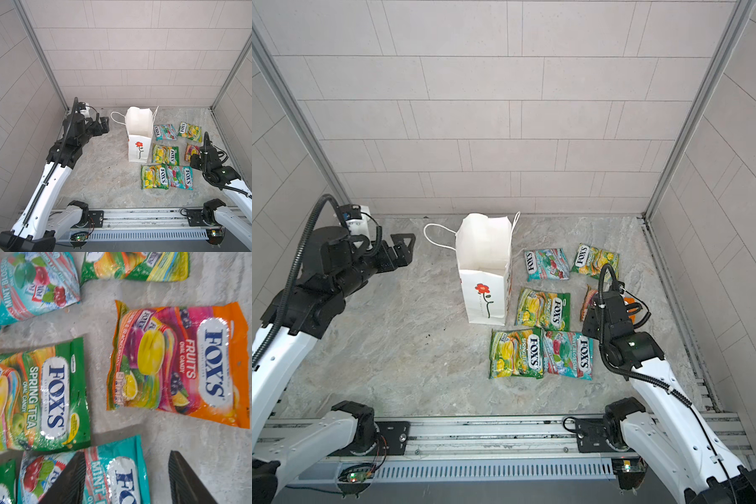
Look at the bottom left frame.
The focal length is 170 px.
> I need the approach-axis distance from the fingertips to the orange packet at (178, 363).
0.116 meters
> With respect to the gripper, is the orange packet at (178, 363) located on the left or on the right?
right
